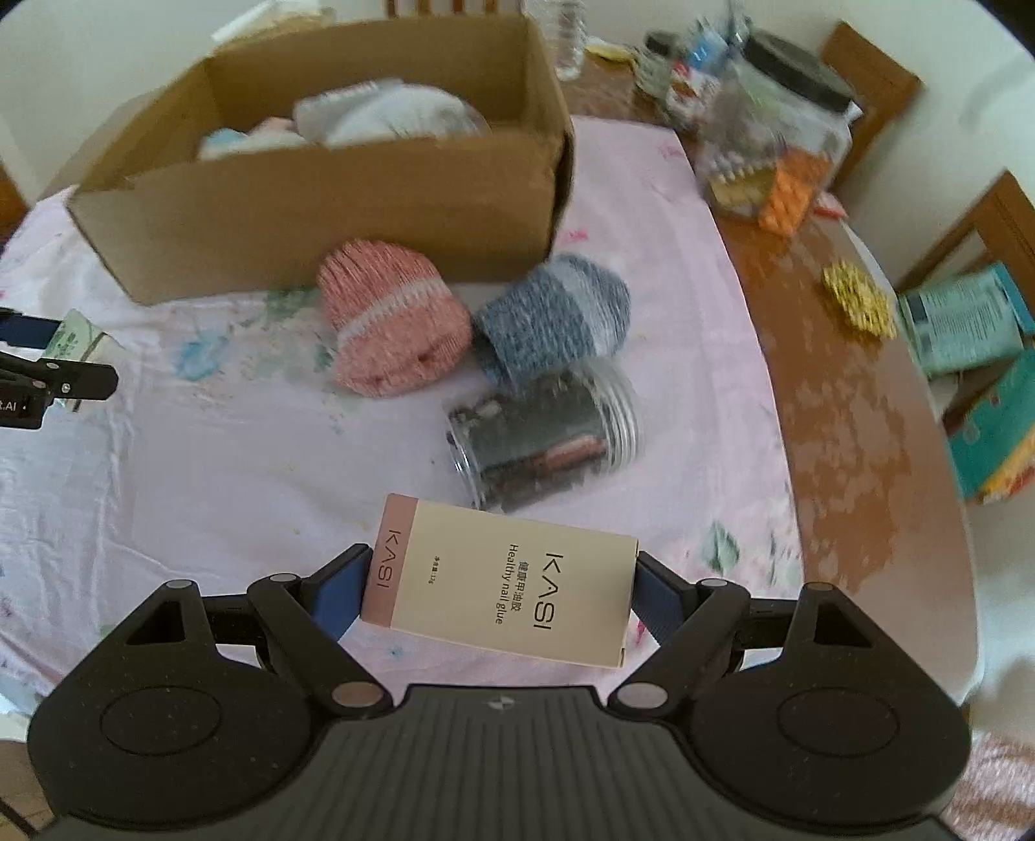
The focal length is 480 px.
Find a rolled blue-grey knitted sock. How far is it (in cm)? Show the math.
Position in the image: (556, 321)
Edge pixels: (476, 344), (628, 289)
Apparent size = √((628 - 476)² + (344 - 289)²) = 162 px
Actual size ≈ 8.0 cm
Depth = focal length · actual size / apparent size = 480 · 8.0 / 162 = 23.7 cm
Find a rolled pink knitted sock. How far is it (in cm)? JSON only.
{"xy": [394, 324], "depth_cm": 21.7}
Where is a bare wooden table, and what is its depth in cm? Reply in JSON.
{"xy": [841, 389], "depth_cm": 26.1}
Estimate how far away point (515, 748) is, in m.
0.046
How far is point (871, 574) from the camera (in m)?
0.211
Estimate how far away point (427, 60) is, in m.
0.296
